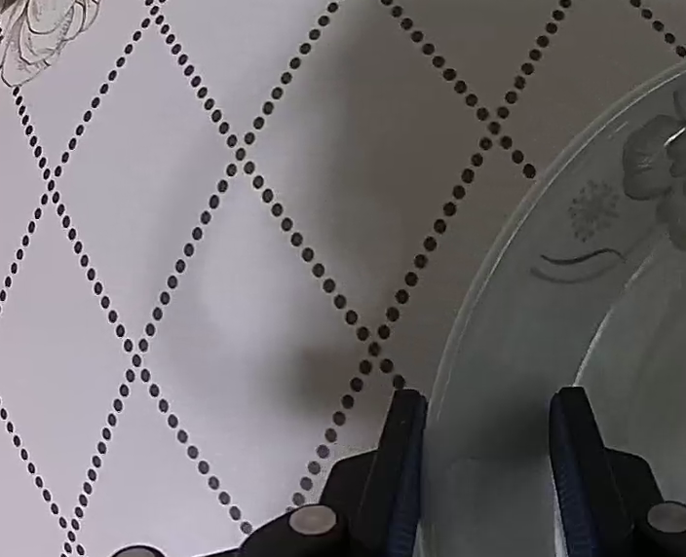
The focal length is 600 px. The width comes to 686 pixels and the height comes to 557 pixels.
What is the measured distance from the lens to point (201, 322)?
160mm

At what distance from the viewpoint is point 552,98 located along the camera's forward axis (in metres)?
0.146

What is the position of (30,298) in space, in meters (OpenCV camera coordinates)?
(-0.103, 0.007, 0.175)

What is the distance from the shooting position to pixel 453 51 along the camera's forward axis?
0.503 ft

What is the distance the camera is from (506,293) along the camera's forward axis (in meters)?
0.115

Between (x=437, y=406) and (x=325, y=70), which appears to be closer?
(x=437, y=406)

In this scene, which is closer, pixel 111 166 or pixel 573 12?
pixel 573 12

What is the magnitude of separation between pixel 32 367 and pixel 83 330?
0.025 metres

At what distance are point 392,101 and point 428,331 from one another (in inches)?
2.44

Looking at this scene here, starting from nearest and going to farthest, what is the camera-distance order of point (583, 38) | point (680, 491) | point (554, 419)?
point (554, 419), point (680, 491), point (583, 38)

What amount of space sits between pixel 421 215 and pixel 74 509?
14.0 cm

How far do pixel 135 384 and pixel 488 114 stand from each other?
0.123 m

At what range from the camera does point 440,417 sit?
11.1cm

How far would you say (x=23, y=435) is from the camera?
0.172m

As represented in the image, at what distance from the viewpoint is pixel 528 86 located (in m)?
0.148

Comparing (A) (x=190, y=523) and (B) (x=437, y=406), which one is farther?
(A) (x=190, y=523)

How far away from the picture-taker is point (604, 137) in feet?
0.359

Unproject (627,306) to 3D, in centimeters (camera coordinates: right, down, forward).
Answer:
(6.5, 0.7, 12.6)

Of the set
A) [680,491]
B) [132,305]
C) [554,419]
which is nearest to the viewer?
[554,419]

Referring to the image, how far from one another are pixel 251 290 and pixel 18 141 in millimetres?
107

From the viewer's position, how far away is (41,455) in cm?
17.0

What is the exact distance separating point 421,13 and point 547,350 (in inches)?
3.94

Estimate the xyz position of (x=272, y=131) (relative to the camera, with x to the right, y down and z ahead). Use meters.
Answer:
(-0.020, -0.040, 0.161)
